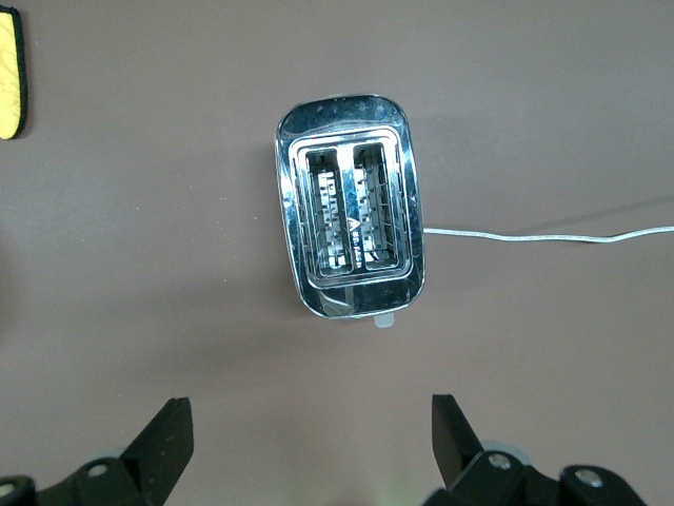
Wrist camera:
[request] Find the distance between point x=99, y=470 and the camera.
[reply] Maybe 0.104 meters.
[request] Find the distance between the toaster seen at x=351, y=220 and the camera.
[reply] Maybe 0.454 meters.
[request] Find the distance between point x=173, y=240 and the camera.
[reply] Maybe 0.631 meters.
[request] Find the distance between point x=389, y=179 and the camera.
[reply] Maybe 0.451 meters.
